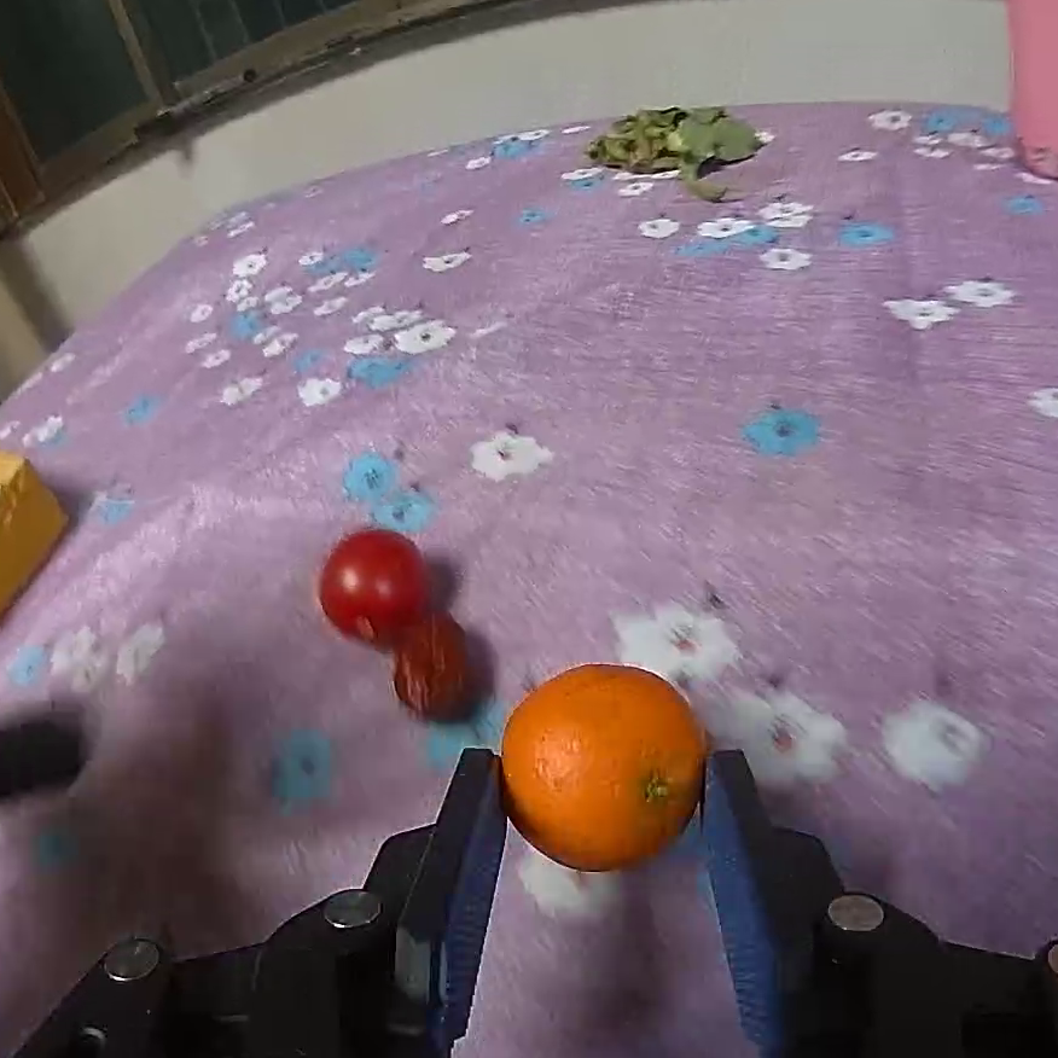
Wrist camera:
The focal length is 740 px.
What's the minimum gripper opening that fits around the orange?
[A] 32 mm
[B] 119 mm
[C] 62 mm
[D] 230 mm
A

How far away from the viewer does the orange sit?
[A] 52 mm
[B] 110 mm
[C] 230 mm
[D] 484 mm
B

